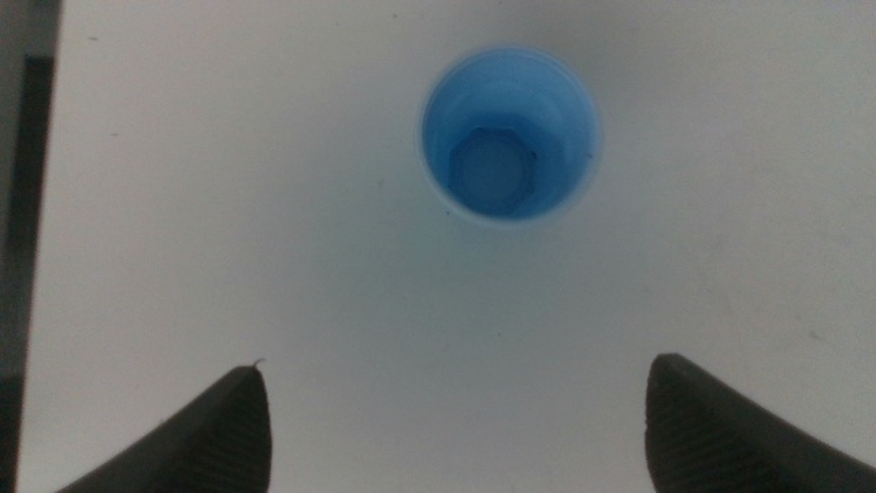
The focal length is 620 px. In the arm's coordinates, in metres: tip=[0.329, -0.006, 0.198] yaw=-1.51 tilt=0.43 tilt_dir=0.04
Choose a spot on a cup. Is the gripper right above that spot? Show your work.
Cup: pixel (509, 136)
Where the gripper would land: (449, 324)
Error right in the image ≈ 0.035 m
Error up in the image ≈ 0.093 m
Image right, in the arm's axes = (cos(yaw), sin(yaw)) = (cos(-1.51), sin(-1.51)) = (0.061, -0.998)
Image up, in the arm's axes = (-sin(yaw), cos(yaw)) = (0.998, 0.061)
Move = error right × image right + error up × image up = 0.035 × (0.061, -0.998) + 0.093 × (0.998, 0.061) = (0.095, -0.029) m
Target = tip + move = (0.329, -0.006) + (0.095, -0.029) = (0.424, -0.035) m
Distance to move = √(0.095² + (-0.029)²) = 0.099 m
Lined up (within 0.02 m)? 0.099 ≥ 0.02, so no
